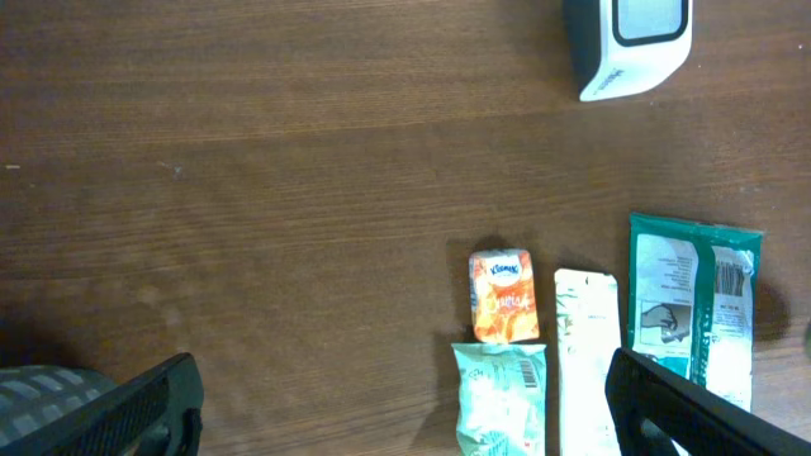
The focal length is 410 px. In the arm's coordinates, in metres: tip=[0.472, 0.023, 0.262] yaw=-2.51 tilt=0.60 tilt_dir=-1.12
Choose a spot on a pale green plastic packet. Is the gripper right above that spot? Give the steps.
Pale green plastic packet: at (502, 369)
Spot straight below the gripper: (367, 307)
Gap right in the image: about 0.112 m
Gap up in the image: about -0.050 m
Image right, in the arm's axes = (cos(yaw), sin(yaw)) = (cos(-2.51), sin(-2.51)) = (-0.807, -0.590)
Image up, in the arm's axes = (-sin(yaw), cos(yaw)) = (0.590, -0.807)
Move = gap right * image right + gap up * image up = 0.112 * (-0.807, -0.590) + (-0.050) * (0.590, -0.807) = (-0.120, -0.026) m
Target = tip + move = (0.472, 0.023) + (-0.120, -0.026) = (0.352, -0.003) m
Length of the move = sqrt((-0.120)^2 + (-0.026)^2) = 0.123 m
Lined up (within 0.02 m)? 0.123 >= 0.02, so no
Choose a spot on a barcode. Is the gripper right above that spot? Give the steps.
Barcode: at (727, 271)
Spot straight below the gripper: (367, 307)
Gap right in the image: about 0.345 m
Gap up in the image: about 0.034 m
Image right, in the arm's axes = (cos(yaw), sin(yaw)) = (cos(-2.51), sin(-2.51)) = (-0.807, -0.590)
Image up, in the arm's axes = (-sin(yaw), cos(yaw)) = (0.590, -0.807)
Move = gap right * image right + gap up * image up = 0.345 * (-0.807, -0.590) + 0.034 * (0.590, -0.807) = (-0.258, -0.231) m
Target = tip + move = (0.472, 0.023) + (-0.258, -0.231) = (0.214, -0.208) m
Length of the move = sqrt((-0.258)^2 + (-0.231)^2) = 0.346 m
Lined up (within 0.02 m)? 0.346 >= 0.02, so no
